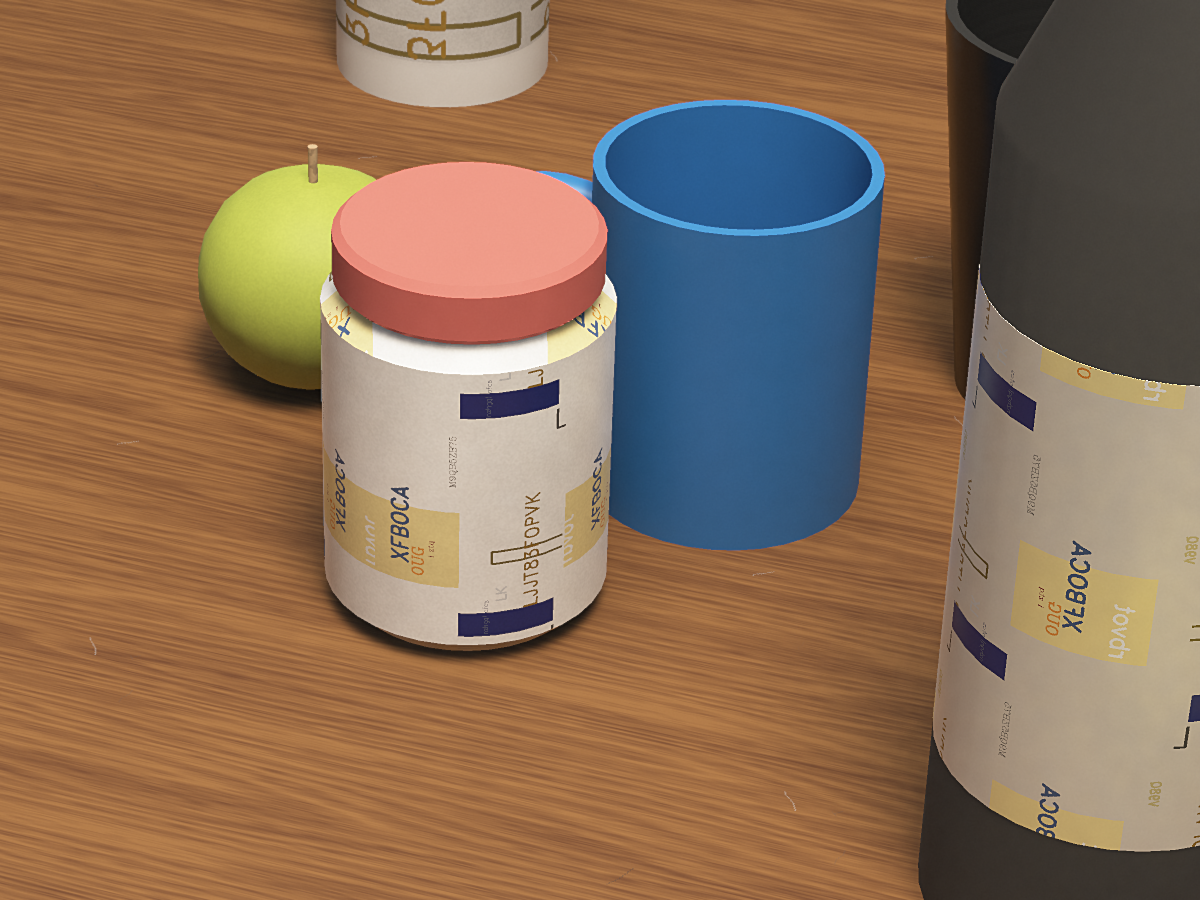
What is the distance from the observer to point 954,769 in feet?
2.313

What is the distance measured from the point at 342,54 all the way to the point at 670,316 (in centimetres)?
28.0

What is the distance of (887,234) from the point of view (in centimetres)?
98.7

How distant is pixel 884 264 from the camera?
3.189ft

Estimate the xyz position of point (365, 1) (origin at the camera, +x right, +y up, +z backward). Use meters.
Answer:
(-0.072, 0.137, -1.038)

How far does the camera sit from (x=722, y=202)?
87.0 centimetres

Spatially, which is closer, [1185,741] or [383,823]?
[1185,741]

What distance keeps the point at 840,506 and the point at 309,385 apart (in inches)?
5.67

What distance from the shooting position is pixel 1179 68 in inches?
23.87

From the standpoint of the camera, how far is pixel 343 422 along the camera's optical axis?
2.567 ft

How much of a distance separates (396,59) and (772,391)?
0.265 metres

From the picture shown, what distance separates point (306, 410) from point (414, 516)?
123 millimetres

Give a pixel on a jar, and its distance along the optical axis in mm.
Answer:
[467,404], 763 mm

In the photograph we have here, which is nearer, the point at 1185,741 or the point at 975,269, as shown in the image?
the point at 1185,741

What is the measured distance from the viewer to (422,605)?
79.4cm

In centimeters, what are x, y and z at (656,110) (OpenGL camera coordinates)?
(1.4, 8.5, -85.2)

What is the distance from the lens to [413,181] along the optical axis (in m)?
0.793

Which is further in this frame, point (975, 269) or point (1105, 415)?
point (975, 269)
